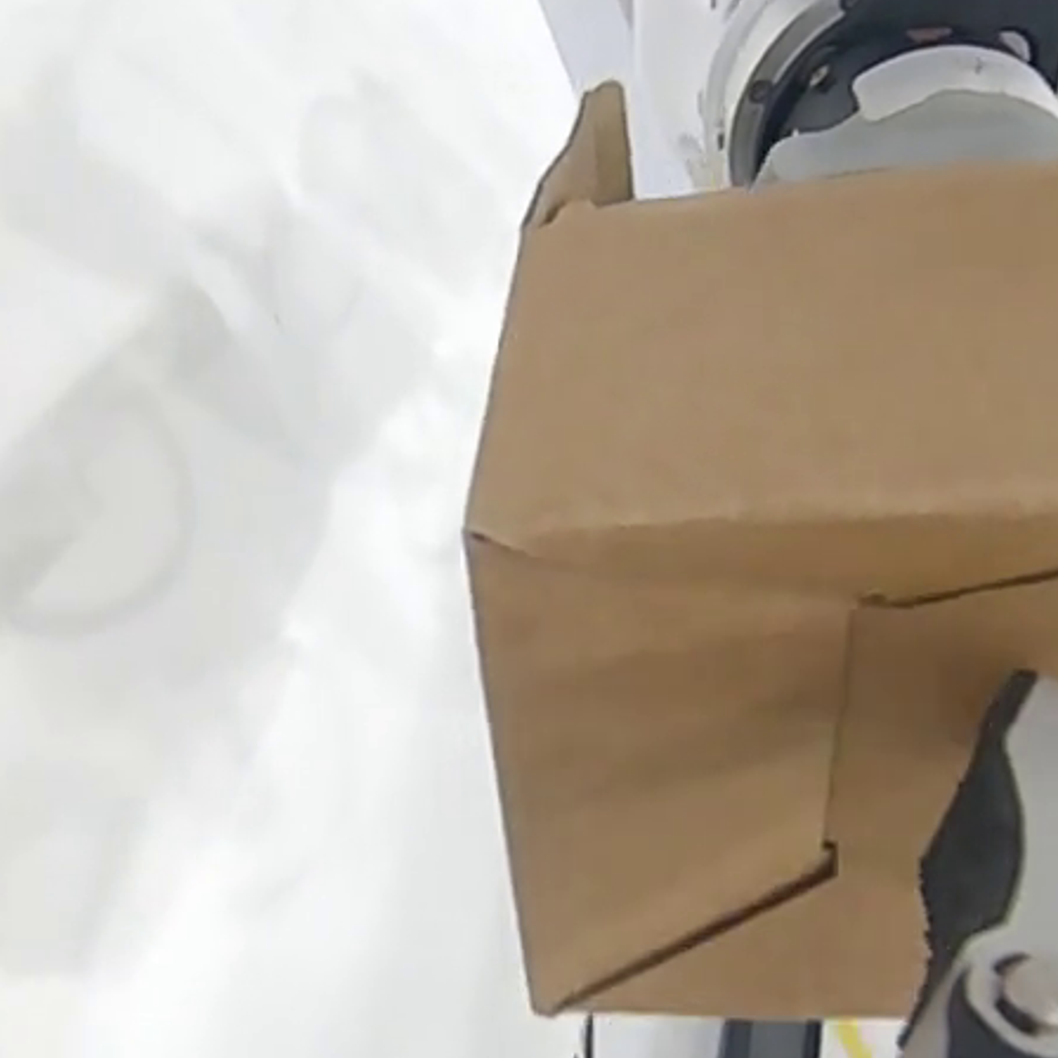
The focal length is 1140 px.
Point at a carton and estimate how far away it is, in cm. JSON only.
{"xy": [830, 456], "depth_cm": 10.8}
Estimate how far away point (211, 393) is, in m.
0.324
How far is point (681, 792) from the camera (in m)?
0.127
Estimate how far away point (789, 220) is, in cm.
14.6
